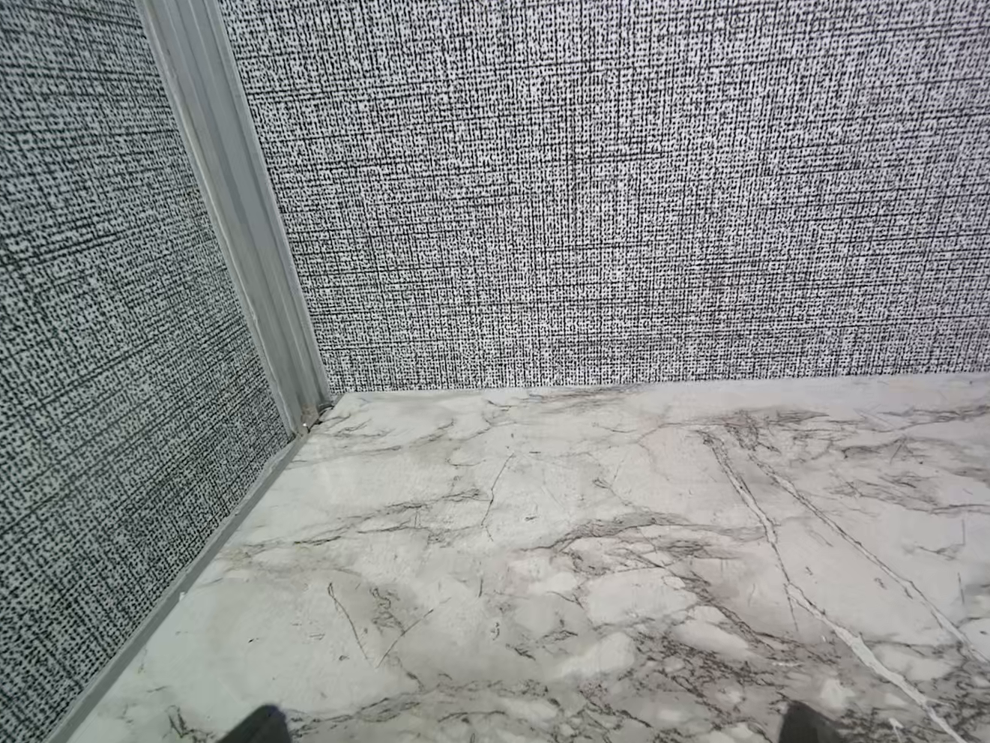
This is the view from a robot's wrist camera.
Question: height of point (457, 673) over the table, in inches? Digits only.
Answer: 0.0

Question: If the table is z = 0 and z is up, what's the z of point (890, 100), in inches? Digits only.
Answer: 7.7

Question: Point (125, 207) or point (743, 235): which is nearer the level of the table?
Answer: point (743, 235)

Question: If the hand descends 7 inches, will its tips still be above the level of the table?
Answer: nope

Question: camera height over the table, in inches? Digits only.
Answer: 8.4

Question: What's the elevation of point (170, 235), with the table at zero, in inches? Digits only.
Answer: 6.1

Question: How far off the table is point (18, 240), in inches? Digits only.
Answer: 6.9

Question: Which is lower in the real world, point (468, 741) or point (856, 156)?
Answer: point (468, 741)

